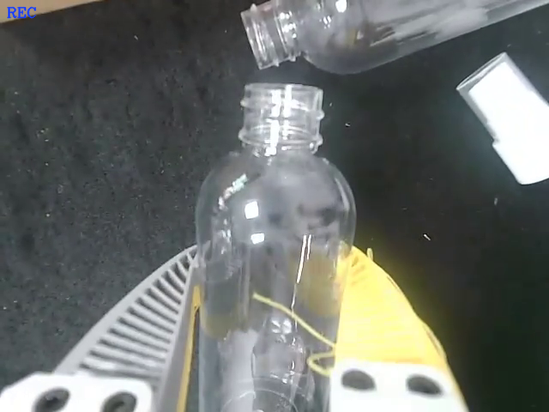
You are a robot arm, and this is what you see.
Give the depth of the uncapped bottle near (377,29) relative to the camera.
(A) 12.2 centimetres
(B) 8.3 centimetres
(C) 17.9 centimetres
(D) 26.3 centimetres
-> A
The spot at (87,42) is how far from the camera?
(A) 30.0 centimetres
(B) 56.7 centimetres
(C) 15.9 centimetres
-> C
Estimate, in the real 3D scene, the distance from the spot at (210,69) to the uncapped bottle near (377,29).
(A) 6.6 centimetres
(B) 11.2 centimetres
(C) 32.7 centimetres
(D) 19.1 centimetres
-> A
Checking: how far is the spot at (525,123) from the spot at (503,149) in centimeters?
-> 1.2 centimetres
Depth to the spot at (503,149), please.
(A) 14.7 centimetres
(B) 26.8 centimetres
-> A
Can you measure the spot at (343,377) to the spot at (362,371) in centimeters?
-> 0.4 centimetres
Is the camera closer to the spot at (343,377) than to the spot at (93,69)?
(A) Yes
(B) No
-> A
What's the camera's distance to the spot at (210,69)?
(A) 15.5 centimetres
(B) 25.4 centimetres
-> A
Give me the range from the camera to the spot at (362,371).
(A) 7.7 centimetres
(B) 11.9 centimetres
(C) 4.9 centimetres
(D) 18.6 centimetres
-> A
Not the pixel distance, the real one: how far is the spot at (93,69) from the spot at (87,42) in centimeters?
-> 1.1 centimetres
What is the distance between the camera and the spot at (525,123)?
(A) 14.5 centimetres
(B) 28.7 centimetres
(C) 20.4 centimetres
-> A
